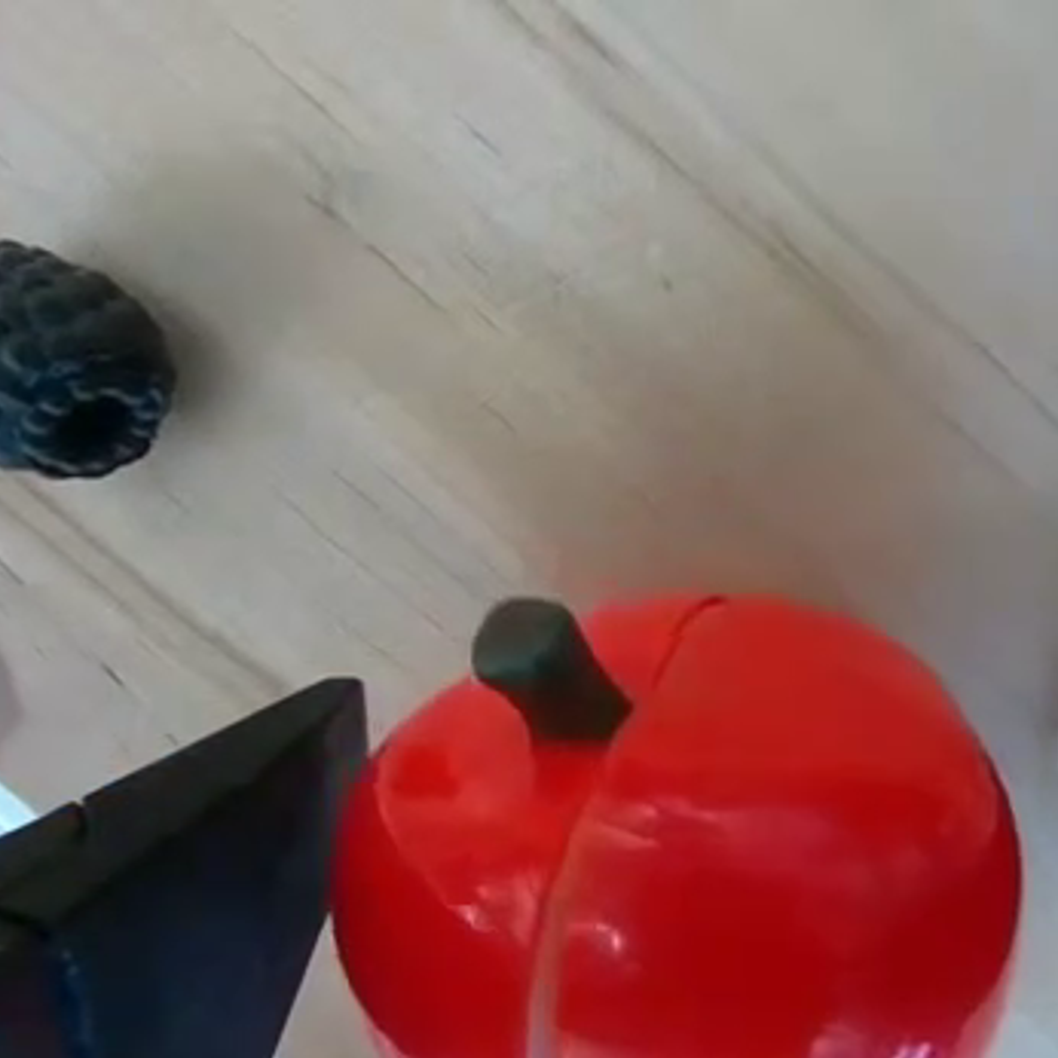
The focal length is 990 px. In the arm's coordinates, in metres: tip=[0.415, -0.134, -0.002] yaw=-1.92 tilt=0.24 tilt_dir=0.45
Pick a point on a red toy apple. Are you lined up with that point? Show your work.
Red toy apple: pixel (680, 866)
Going straight down, the gripper lands at: (741, 731)
Gap right in the picture ≈ -0.001 m
Gap up in the picture ≈ 0.003 m
Picture right, in the arm's axes = (cos(yaw), sin(yaw)) = (cos(-1.92), sin(-1.92)) = (-0.342, -0.940)
Picture up, in the arm's axes = (-sin(yaw), cos(yaw)) = (0.940, -0.342)
Move = gap right * picture right + gap up * picture up = -0.001 * (-0.342, -0.940) + 0.003 * (0.940, -0.342) = (0.003, 0.000) m
Target = tip + move = (0.415, -0.134) + (0.003, 0.000) = (0.418, -0.134) m
Distance to move = sqrt(0.003^2 + 0.000^2) = 0.003 m
Lined up (within 0.02 m)? 0.003 < 0.02, so yes
